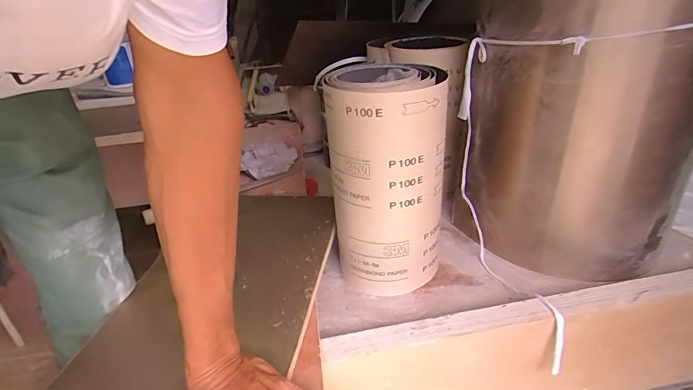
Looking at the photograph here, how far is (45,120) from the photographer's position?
422mm

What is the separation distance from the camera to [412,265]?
1.942 ft

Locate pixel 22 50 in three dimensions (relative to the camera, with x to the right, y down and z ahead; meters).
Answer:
(-0.159, -0.071, 0.196)

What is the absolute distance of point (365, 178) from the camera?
51.8 cm

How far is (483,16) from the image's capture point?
22.83 inches

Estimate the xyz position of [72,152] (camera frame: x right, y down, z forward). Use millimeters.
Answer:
(-312, -48, 455)

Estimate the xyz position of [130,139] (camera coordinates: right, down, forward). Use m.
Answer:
(-0.422, -0.108, 0.781)

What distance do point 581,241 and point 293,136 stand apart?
731mm

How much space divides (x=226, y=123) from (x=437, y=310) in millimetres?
422

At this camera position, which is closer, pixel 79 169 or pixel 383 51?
pixel 79 169

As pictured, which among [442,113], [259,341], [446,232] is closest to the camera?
[259,341]

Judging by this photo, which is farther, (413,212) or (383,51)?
(383,51)

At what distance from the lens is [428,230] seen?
22.91 inches

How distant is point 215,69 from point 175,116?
0.144 ft

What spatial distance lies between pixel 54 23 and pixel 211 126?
114mm

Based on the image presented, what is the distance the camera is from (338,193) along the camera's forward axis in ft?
1.864

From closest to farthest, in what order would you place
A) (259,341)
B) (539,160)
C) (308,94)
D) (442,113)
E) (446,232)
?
(259,341) → (442,113) → (539,160) → (446,232) → (308,94)

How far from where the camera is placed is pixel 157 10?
0.233 m

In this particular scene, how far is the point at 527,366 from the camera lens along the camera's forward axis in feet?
1.784

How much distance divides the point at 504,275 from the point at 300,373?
0.368 metres

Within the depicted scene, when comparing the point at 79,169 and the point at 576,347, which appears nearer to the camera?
the point at 79,169

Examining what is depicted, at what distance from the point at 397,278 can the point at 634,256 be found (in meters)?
0.366

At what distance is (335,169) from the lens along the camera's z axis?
0.560 metres
